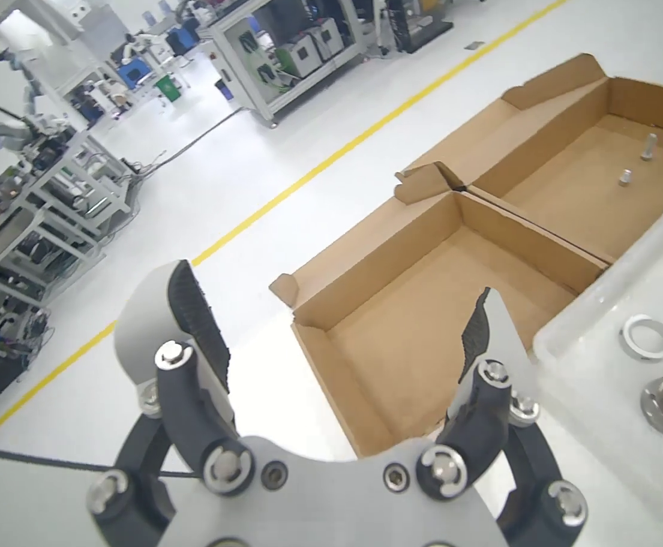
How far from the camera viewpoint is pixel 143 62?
5955 mm

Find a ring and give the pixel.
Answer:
(648,337)

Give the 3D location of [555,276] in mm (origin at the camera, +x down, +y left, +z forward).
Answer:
(4, -282, 348)

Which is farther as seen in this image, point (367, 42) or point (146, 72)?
point (146, 72)

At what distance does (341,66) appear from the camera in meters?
2.940

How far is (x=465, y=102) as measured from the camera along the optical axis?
1.782 metres

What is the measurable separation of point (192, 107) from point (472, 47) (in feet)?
14.984

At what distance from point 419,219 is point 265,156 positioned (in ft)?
7.985

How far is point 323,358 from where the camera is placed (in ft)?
1.273

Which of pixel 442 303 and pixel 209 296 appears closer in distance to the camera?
pixel 442 303

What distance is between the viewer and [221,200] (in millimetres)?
2436

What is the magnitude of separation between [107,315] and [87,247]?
1493 mm

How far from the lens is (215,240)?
2.117 meters

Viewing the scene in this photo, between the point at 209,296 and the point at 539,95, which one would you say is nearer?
the point at 539,95

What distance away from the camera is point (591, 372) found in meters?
0.289

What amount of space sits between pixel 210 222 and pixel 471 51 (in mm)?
2417

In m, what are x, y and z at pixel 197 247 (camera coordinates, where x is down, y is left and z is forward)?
(-0.199, 1.022, 2.178)

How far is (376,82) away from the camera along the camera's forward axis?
2.422 meters
